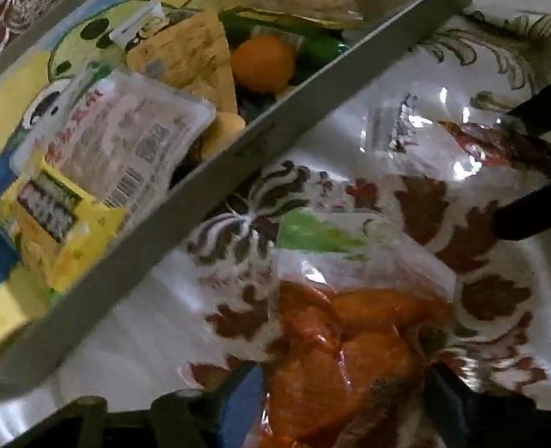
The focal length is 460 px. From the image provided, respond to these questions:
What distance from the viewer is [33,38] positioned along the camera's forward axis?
32.5 cm

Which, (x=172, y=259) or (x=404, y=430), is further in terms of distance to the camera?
(x=172, y=259)

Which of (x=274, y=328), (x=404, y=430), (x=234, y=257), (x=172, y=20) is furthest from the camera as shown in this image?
(x=172, y=20)

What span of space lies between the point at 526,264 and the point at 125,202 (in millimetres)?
196

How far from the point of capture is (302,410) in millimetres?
138

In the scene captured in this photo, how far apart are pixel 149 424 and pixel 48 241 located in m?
0.161

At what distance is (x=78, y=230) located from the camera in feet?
0.687

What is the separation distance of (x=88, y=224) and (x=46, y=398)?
0.088 metres

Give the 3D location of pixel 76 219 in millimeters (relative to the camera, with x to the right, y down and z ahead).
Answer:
(-99, -4, 213)

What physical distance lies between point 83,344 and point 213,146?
4.48 inches

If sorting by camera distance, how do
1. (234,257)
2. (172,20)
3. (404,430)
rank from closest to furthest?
1. (404,430)
2. (234,257)
3. (172,20)

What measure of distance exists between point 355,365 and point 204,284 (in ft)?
0.300

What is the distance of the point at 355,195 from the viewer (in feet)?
0.722

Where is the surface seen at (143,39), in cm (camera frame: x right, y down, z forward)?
(-9.3, -12.6, 28.8)

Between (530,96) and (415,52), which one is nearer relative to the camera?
(530,96)

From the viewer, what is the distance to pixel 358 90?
24.0 centimetres

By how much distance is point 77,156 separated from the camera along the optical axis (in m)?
0.254

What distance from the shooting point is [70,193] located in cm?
22.7

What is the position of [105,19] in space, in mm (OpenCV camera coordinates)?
(-143, -167, 331)

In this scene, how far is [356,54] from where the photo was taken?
0.211 m

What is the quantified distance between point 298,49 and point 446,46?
0.090m

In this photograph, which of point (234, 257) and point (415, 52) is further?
point (415, 52)

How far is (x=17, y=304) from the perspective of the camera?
21.2 cm
